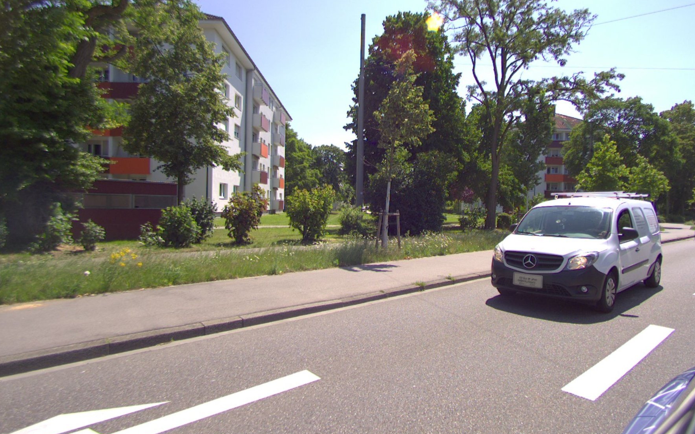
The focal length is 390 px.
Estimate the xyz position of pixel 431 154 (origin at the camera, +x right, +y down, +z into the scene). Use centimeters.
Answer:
(400, -285, 1840)

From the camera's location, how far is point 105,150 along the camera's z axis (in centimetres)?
2968

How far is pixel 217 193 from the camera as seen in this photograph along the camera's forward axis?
30108 mm

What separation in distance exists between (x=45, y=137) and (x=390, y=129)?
29.8 ft

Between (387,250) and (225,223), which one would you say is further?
(225,223)

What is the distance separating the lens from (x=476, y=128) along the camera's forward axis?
27.8 metres

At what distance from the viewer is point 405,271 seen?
8814 millimetres

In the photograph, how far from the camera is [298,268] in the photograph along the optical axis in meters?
8.72

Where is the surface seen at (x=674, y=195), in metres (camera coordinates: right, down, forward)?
(46.38, -2.95, 55.19)

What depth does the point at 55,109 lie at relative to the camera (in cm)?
1037

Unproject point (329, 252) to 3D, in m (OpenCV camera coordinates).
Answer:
(-0.46, 0.87, 9.95)

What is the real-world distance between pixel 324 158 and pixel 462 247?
6534cm

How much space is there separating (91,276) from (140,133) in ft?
50.3

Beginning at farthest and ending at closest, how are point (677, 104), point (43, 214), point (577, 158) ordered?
point (677, 104), point (577, 158), point (43, 214)

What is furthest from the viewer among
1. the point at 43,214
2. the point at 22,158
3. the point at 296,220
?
the point at 296,220

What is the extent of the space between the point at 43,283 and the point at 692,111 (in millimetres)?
77076

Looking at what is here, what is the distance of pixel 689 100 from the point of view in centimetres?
5762

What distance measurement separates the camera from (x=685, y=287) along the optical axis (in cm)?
764

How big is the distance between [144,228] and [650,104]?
4729 cm

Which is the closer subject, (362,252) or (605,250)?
(605,250)

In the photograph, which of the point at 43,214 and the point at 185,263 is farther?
the point at 43,214

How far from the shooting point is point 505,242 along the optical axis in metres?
6.80

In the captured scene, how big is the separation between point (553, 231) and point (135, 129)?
1818 centimetres
